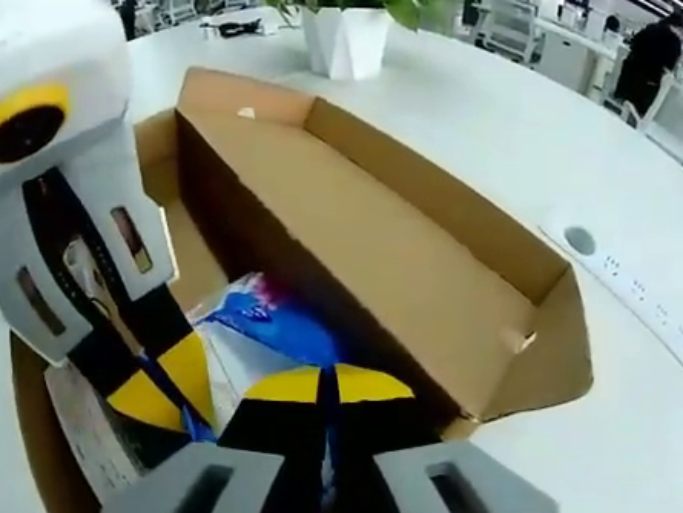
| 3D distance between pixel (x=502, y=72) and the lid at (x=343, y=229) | 683 mm |
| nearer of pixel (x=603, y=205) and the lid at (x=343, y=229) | the lid at (x=343, y=229) |
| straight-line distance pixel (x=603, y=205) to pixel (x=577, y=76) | 2713 mm |
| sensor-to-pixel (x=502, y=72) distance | 583 mm |
